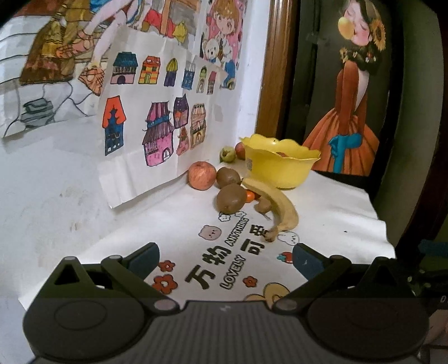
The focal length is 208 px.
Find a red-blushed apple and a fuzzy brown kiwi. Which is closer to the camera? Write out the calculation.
Red-blushed apple: at (201, 175), depth: about 44.3 cm
Fuzzy brown kiwi: at (231, 197), depth: about 38.1 cm
Comparison: 38.1 < 44.3
Answer: fuzzy brown kiwi
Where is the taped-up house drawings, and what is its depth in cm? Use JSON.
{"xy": [157, 131], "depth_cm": 34.1}
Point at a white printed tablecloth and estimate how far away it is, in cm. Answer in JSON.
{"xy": [330, 213], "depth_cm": 44.3}
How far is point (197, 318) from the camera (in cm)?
5.3
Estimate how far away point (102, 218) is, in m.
0.27
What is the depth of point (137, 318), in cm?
5.2
